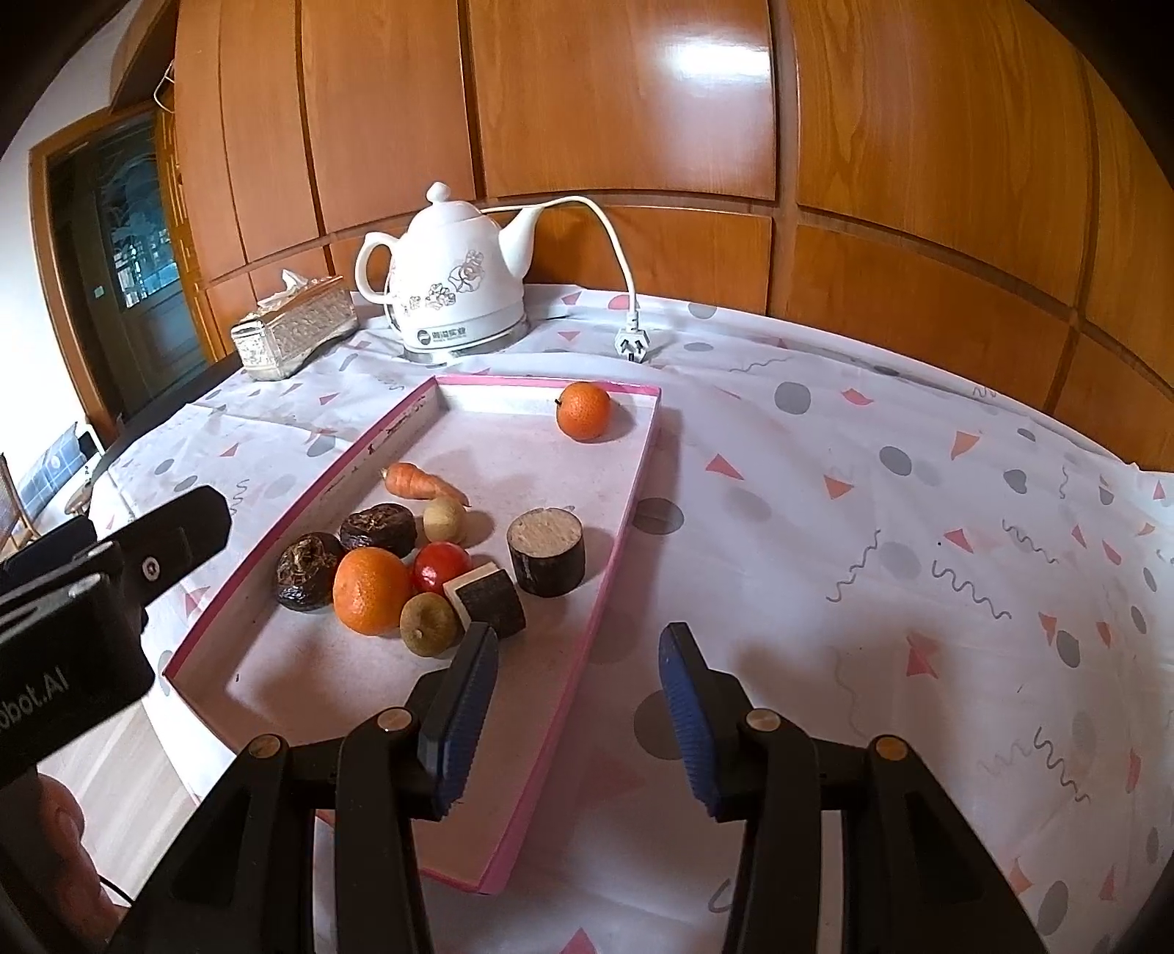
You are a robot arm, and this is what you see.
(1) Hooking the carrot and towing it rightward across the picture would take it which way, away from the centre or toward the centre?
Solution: toward the centre
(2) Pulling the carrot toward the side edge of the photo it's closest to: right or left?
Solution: left
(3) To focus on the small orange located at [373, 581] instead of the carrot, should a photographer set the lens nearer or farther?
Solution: nearer
